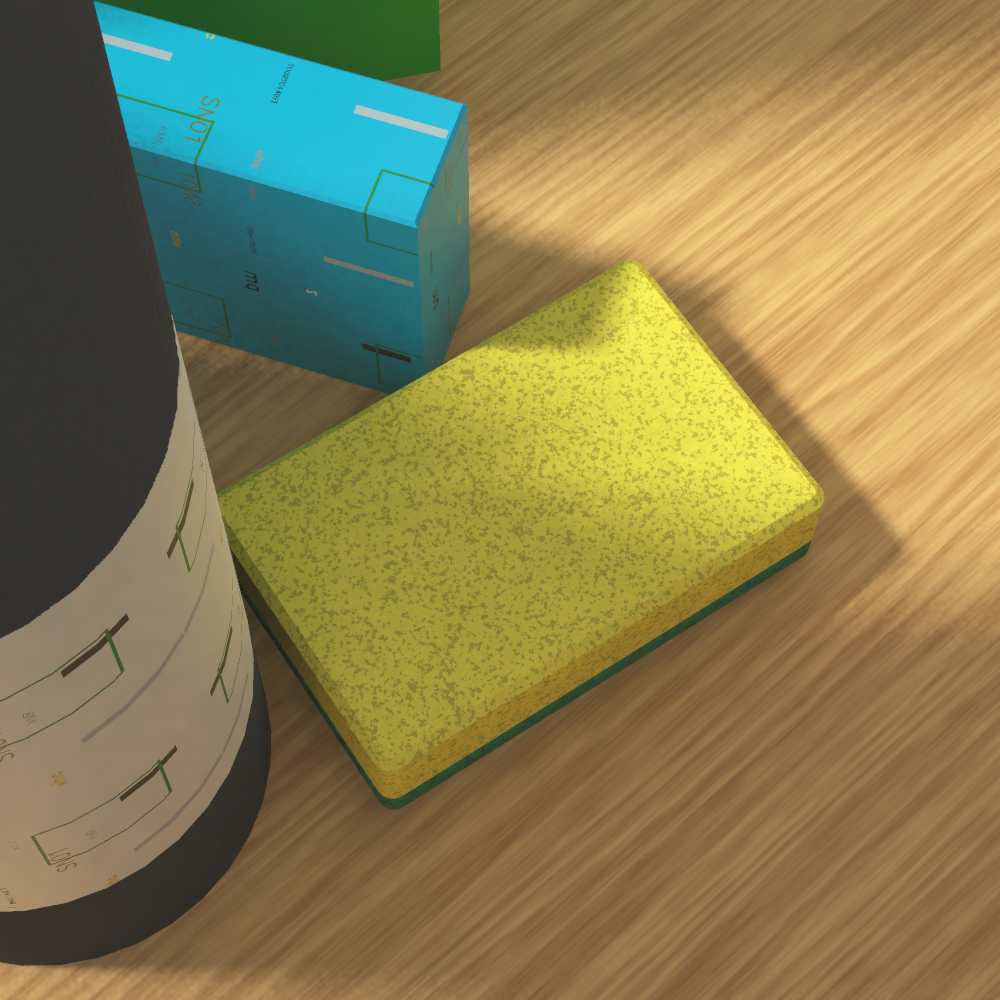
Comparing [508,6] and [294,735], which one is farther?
[508,6]

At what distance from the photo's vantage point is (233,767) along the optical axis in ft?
1.366

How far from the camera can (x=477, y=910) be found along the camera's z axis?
444 millimetres

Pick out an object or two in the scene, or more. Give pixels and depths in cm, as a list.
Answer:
- box [296,201]: 43.2 cm

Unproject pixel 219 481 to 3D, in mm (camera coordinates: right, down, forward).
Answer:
(-60, -4, 484)

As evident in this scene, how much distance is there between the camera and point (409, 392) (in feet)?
1.520

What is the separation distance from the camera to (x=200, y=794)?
40.3cm

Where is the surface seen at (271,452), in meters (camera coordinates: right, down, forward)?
(-0.050, -0.010, 0.487)

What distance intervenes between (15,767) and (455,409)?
0.150m

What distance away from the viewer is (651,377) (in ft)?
1.526

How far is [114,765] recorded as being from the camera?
36.0cm

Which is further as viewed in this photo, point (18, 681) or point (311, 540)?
point (311, 540)

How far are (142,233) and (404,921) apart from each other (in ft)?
0.649

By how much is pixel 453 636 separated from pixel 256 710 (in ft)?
0.136

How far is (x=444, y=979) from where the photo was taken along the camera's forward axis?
438 millimetres

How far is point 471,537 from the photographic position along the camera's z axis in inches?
17.68

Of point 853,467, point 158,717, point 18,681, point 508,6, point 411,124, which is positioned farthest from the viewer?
point 508,6

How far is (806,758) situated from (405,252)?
0.430ft
